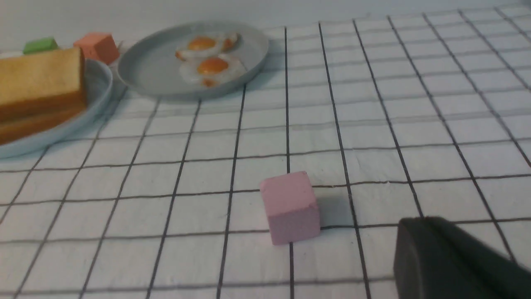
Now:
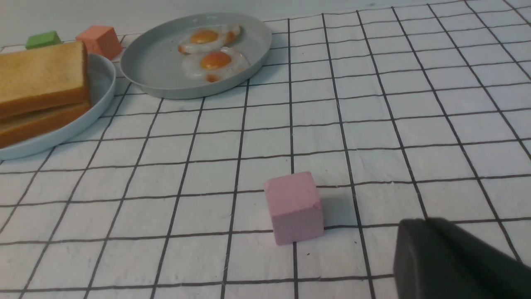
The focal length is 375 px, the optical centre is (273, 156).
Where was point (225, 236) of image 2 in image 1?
[222, 236]
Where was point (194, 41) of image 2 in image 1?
[192, 47]
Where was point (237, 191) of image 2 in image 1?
[233, 190]
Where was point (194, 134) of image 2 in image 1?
[190, 134]
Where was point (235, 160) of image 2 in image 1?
[231, 159]
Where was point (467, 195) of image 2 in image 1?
[463, 195]
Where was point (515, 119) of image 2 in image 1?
[510, 122]
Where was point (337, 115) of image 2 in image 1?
[334, 117]
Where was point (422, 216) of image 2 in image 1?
[419, 216]
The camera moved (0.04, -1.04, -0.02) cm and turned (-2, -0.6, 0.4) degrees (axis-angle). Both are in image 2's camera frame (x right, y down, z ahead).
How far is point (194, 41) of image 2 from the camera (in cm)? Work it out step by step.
In image 1: (192, 47)
Lens distortion: small
With the camera's turn undone = (192, 47) rotated by (2, 0.6, -0.4) degrees = (194, 33)
Disparity in y = 33 - 41 = -8 px, too small to triangulate
Depth by eye: about 48.7 cm
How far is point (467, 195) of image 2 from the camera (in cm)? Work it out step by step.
In image 1: (463, 195)
Lens distortion: small
With the camera's turn undone = (463, 195) rotated by (2, 0.6, -0.4) degrees = (468, 181)
Disparity in y = 181 - 195 = -14 px
Pixels from centre = 181 - 156 = 25 px
Depth = (focal length * move down - pixels from centre * move ahead) / disparity = (375 * (-1.04) - 25 * (-0.02)) / (-14) = (-390 - (-0.5)) / (-14) = -389.5 / (-14) = 27.8 cm
